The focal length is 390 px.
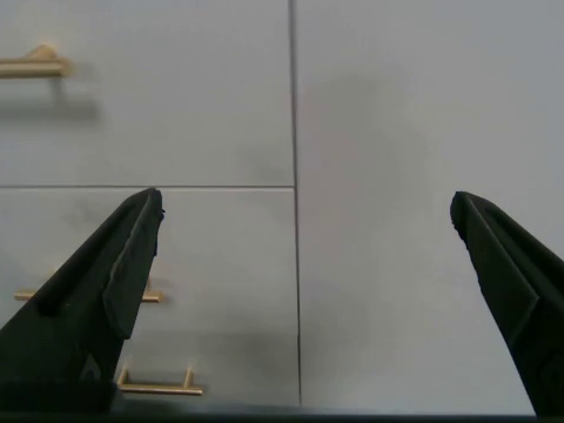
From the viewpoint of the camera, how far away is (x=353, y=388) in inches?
20.55

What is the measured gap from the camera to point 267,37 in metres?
0.20

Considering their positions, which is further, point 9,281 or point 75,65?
point 9,281

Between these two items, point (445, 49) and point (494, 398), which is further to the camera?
point (494, 398)

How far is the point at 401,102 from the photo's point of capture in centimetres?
22.5

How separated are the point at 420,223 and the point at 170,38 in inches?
8.53

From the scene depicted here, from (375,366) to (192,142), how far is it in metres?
0.37

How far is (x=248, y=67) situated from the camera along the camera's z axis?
0.21 meters

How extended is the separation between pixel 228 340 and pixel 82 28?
331mm

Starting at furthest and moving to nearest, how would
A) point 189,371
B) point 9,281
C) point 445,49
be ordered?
point 189,371 → point 9,281 → point 445,49

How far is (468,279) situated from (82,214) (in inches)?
13.13

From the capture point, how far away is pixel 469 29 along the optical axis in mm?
194

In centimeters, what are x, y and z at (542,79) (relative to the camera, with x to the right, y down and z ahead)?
(14.5, -7.4, 21.3)

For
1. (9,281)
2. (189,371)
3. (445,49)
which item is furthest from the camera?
(189,371)

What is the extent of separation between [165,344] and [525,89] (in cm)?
41.5

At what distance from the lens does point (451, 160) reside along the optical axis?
254mm

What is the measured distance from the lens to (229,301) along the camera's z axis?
0.37 metres

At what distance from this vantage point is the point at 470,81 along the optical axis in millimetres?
214

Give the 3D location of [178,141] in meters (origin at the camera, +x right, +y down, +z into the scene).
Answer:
(-0.067, -0.045, 0.246)

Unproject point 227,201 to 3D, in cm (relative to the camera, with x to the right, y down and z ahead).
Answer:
(-4.0, -0.8, 28.1)

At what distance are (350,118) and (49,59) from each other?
0.17m

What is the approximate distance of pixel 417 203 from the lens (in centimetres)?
28.2
